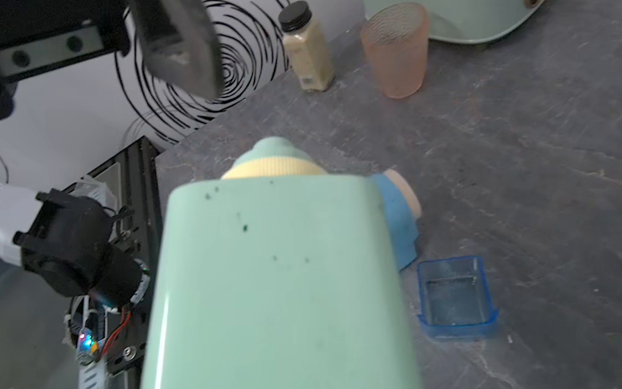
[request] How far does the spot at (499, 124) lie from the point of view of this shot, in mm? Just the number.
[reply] 417
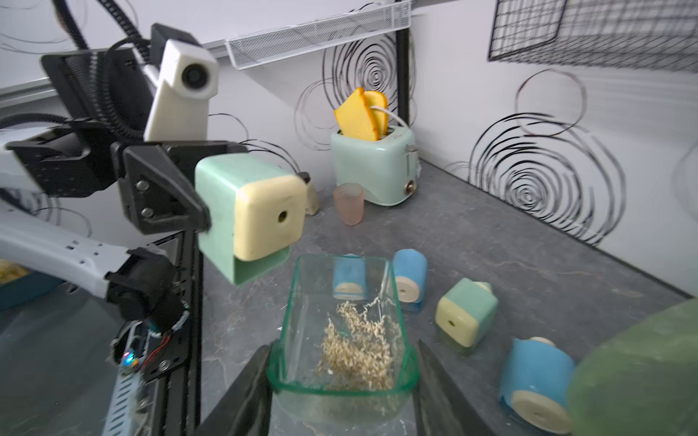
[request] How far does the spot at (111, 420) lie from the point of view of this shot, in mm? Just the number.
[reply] 360
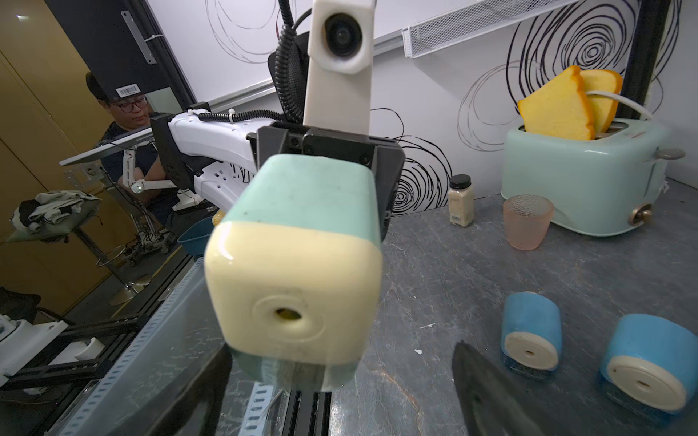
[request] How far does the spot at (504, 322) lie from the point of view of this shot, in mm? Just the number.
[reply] 304
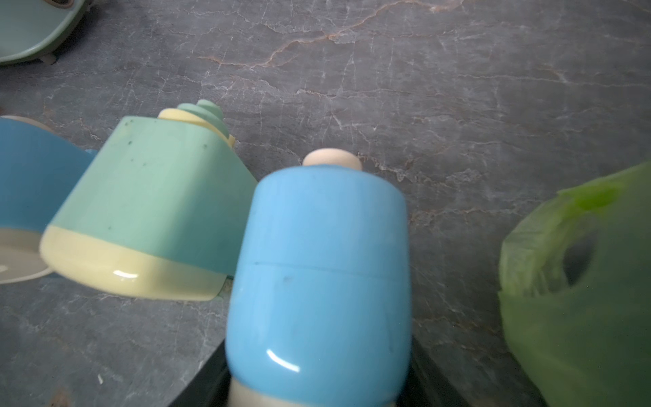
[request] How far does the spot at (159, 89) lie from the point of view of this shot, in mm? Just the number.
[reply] 224
